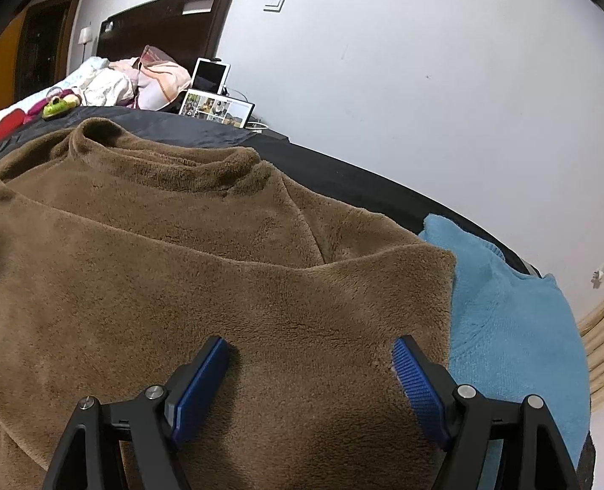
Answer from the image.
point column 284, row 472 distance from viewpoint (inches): 2.8
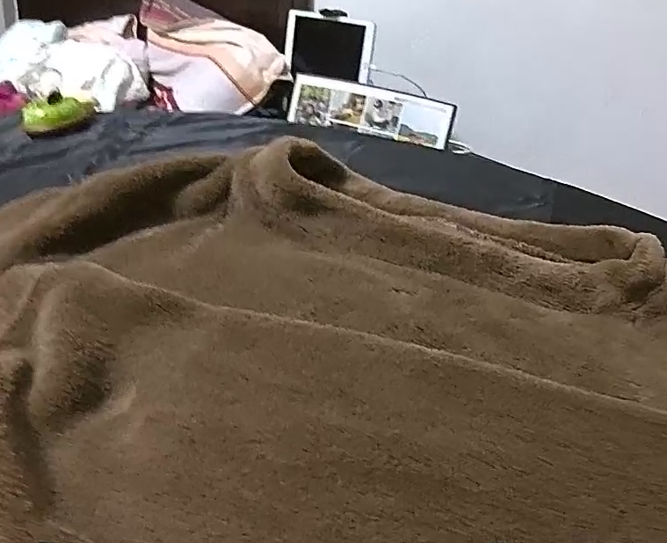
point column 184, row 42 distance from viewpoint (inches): 47.4
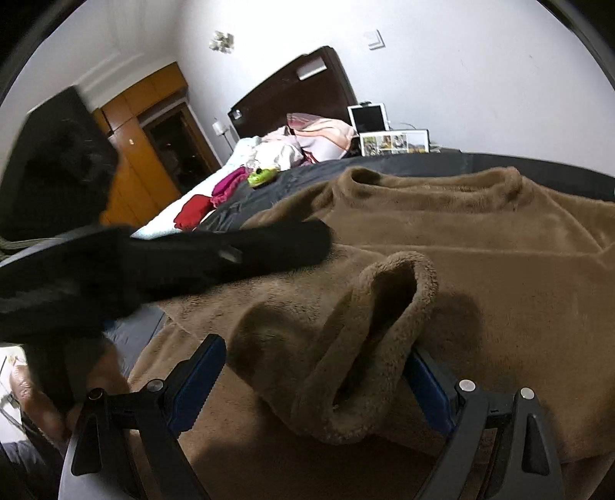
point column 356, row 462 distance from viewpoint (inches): 3.7
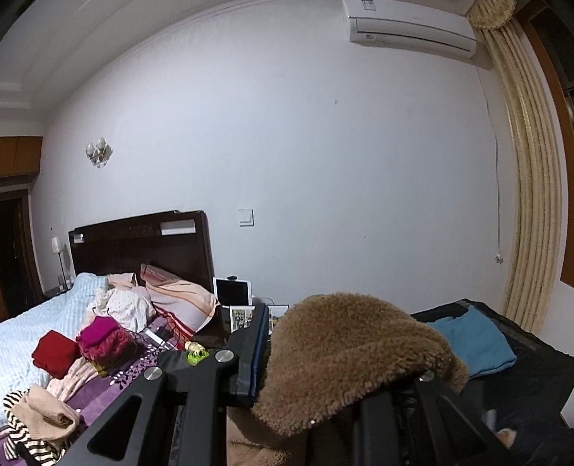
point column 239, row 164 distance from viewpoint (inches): 49.8
